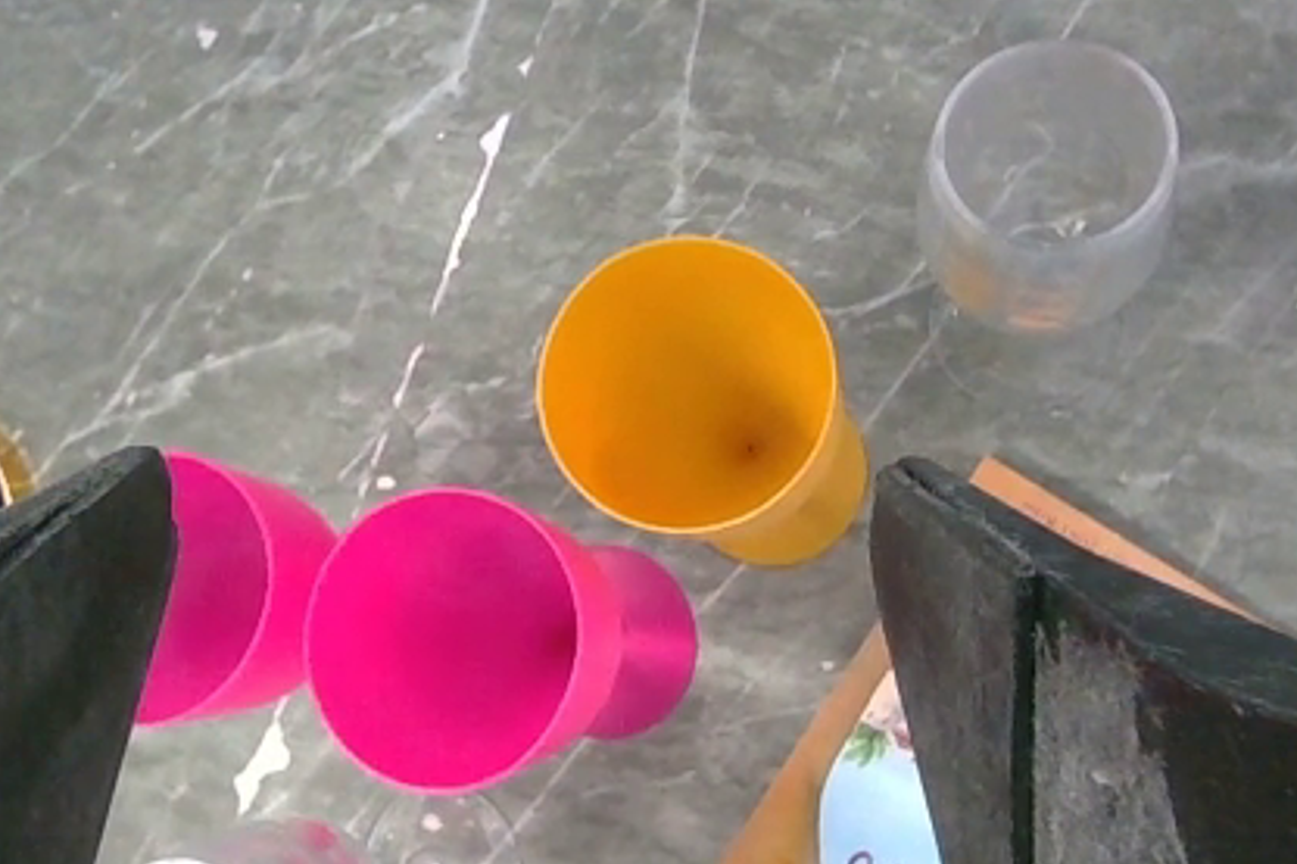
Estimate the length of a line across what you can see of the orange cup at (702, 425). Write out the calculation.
Actual size: about 8.9 cm
Endpoints: (670, 531), (756, 254)
Apparent size = sqrt((756 - 670)^2 + (531 - 254)^2) = 290 px
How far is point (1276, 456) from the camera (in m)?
0.434
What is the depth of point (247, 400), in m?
0.570
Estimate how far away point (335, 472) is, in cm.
54.7
